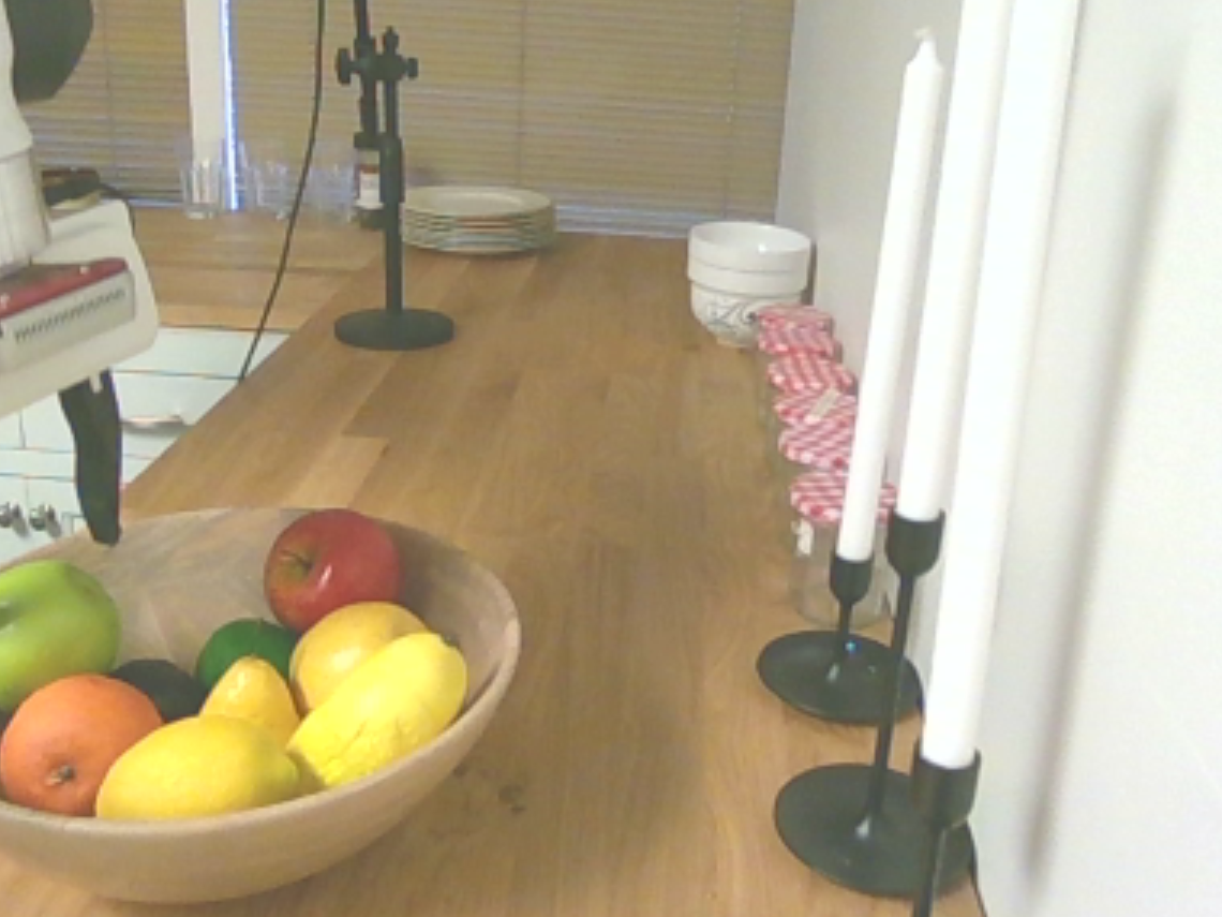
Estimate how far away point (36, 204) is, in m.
0.574
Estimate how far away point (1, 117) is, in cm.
55.0
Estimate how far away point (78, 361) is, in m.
0.632
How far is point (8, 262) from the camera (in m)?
0.573
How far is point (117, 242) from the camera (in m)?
0.642
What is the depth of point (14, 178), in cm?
55.6
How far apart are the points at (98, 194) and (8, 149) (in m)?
0.087
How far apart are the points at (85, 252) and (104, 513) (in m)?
0.142
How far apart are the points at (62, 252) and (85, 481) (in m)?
0.125
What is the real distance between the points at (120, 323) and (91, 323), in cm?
1.8
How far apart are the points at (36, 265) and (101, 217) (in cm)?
4.6
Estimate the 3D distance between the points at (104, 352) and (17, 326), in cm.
5.4
